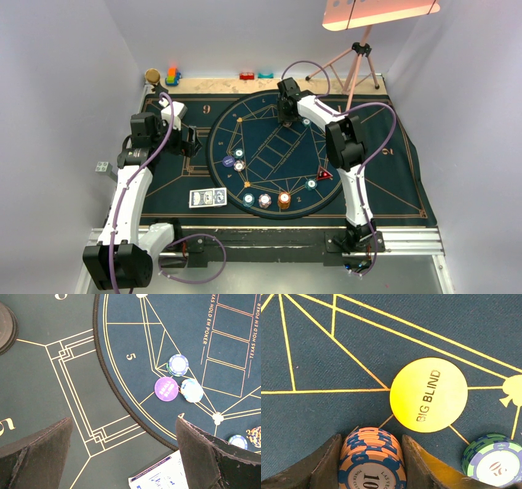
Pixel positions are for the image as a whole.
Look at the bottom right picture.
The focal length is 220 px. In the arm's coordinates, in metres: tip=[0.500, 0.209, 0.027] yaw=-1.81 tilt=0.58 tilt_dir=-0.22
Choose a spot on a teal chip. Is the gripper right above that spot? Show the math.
Teal chip: pixel (496, 459)
Where the gripper would land: (371, 452)
Error right in the picture ≈ 0.081 m
Error up in the picture ≈ -0.002 m
Picture right, in the arm's axes = (cos(yaw), sin(yaw)) = (cos(-1.81), sin(-1.81)) = (-0.237, -0.972)
Picture up, in the arm's axes = (-sin(yaw), cos(yaw)) = (0.972, -0.237)
Move = error right × picture right + error up × picture up = 0.081 × (-0.237, -0.972) + (-0.002) × (0.972, -0.237) = (-0.021, -0.078) m
Goal = tip + move = (0.500, 0.209) + (-0.021, -0.078) = (0.479, 0.131) m
Distance to move = √((-0.021)² + (-0.078)²) = 0.081 m
Lined up (within 0.02 m)? 0.081 ≥ 0.02, so no
